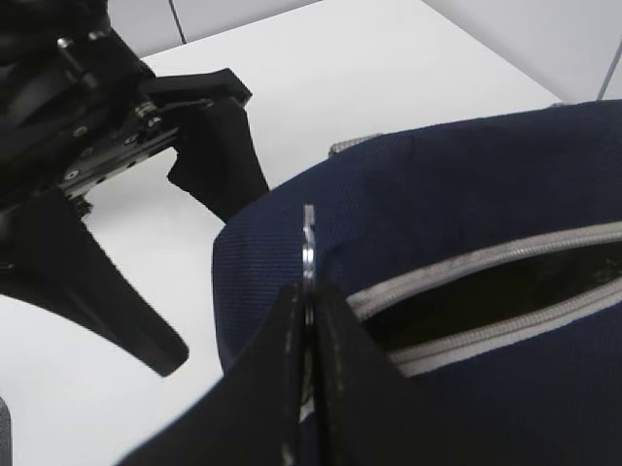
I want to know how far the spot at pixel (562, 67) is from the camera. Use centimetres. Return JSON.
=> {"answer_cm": 54.3}
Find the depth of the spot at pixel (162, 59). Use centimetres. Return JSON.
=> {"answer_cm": 71.2}
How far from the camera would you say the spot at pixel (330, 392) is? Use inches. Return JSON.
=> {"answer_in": 2.9}
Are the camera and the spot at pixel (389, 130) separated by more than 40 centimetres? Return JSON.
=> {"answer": true}
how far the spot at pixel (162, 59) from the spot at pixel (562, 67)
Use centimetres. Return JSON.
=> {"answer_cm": 53.6}
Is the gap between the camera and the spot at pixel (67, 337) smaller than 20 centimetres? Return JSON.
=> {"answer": false}
